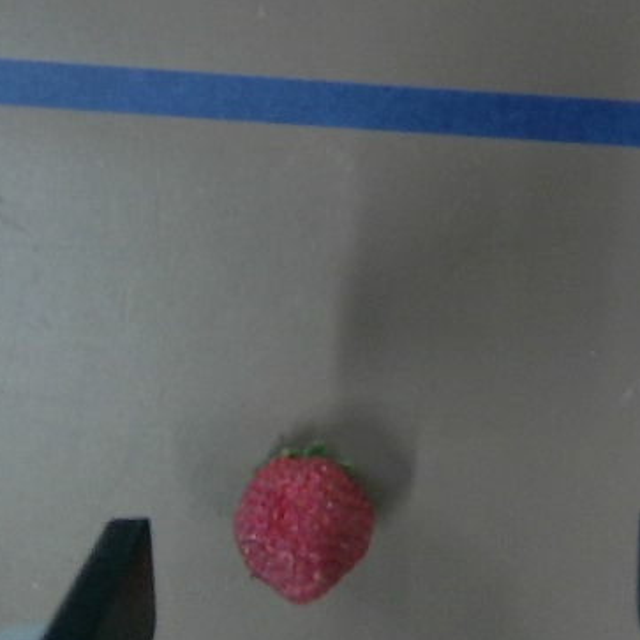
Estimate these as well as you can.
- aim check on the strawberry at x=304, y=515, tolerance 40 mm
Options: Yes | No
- Yes
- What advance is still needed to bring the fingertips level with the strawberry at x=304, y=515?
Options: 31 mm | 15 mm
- 15 mm
